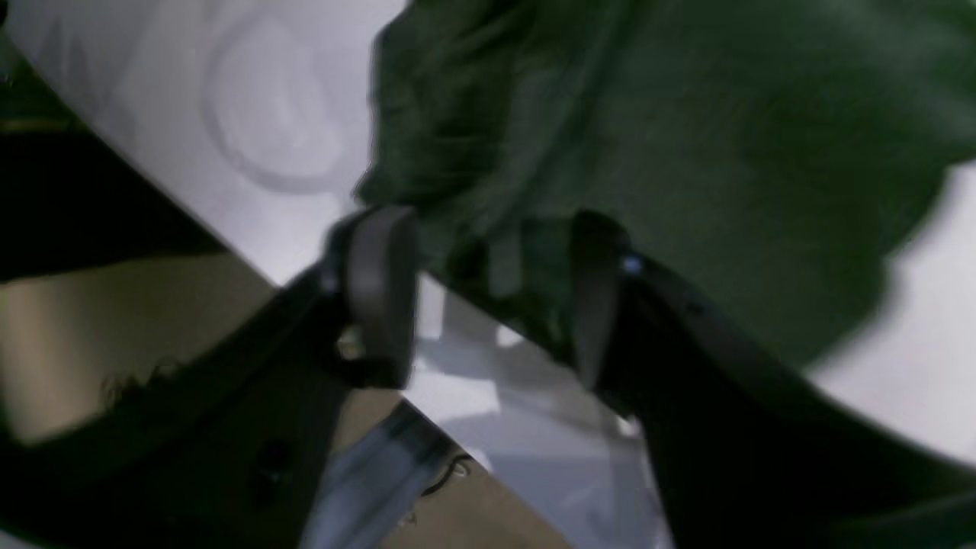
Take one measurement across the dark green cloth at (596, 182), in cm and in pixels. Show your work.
True size ≈ 26.4 cm
Edges: (362, 182), (942, 182)
Size in the image = 942 - 362 = 580 px
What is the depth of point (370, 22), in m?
0.23
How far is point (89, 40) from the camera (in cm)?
33.4
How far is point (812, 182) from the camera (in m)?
0.17
